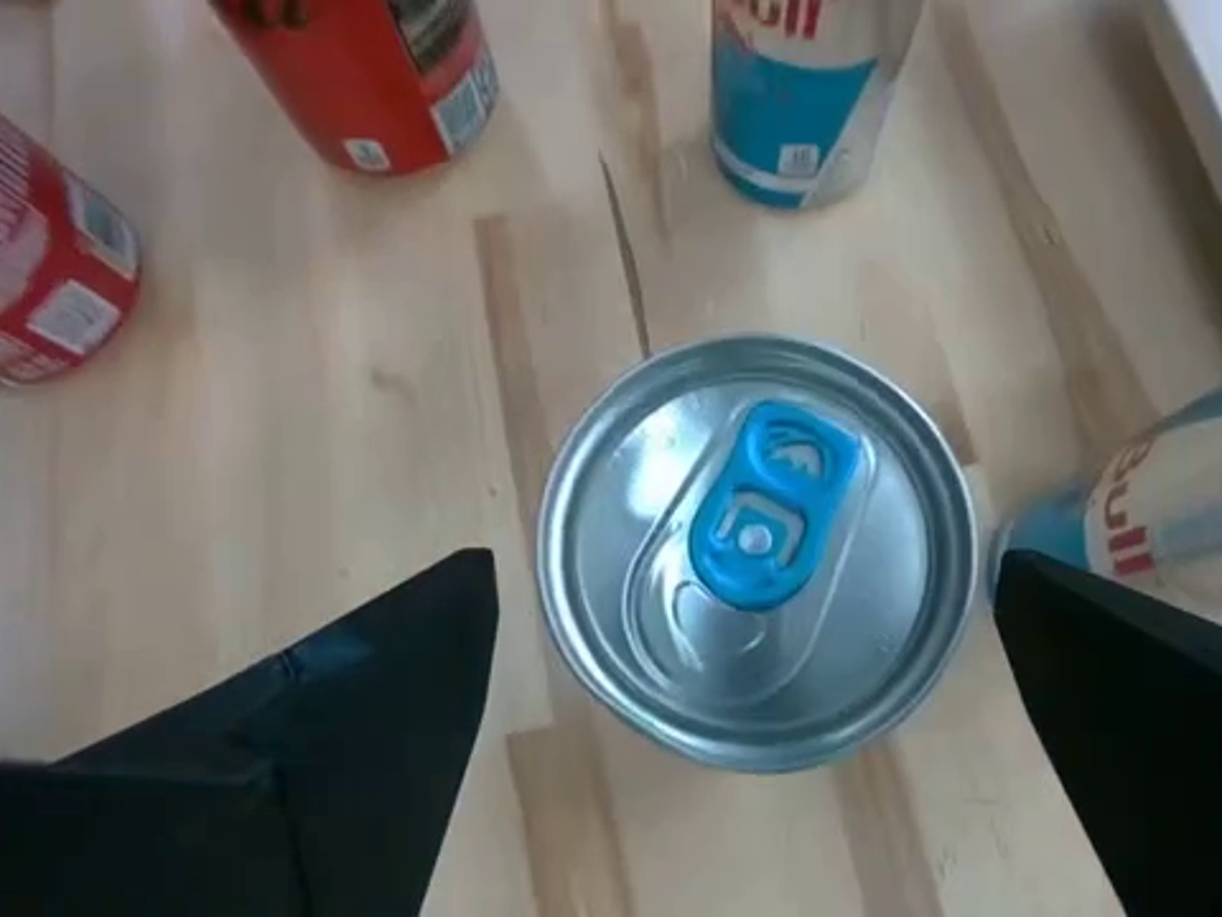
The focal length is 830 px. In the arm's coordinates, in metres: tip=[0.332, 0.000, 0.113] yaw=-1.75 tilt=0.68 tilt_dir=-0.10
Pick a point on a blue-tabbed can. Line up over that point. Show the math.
Blue-tabbed can: pixel (757, 551)
Where the gripper would land: (771, 596)
Gap right in the image ≈ -0.002 m
Gap up in the image ≈ 0.002 m
Image right, in the arm's axes = (cos(yaw), sin(yaw)) = (cos(-1.75), sin(-1.75)) = (-0.178, -0.984)
Image up, in the arm's axes = (-sin(yaw), cos(yaw)) = (0.984, -0.178)
Move = gap right * image right + gap up * image up = -0.002 * (-0.178, -0.984) + 0.002 * (0.984, -0.178) = (0.002, 0.002) m
New position = tip + move = (0.332, 0.000) + (0.002, 0.002) = (0.334, 0.002) m
Distance to move = sqrt(0.002^2 + 0.002^2) = 0.003 m
Already lined up (within 0.02 m)? 0.003 < 0.02, so yes
